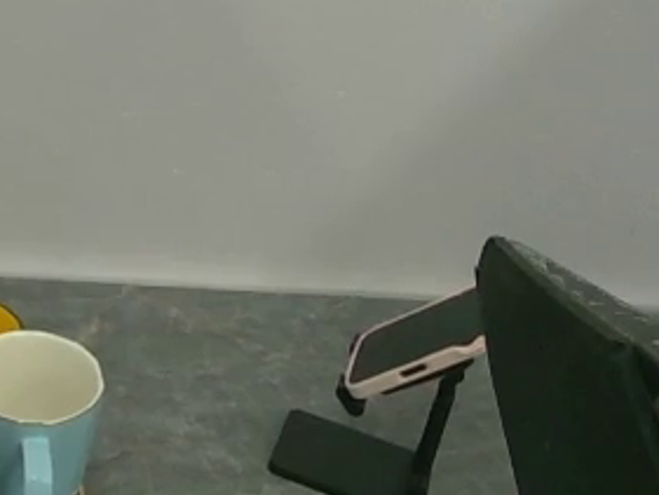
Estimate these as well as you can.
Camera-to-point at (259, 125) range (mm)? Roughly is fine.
836 mm
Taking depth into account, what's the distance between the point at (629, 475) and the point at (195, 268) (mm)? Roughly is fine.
809 mm
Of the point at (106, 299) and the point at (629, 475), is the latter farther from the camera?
no
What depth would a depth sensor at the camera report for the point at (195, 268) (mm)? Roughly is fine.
894 mm
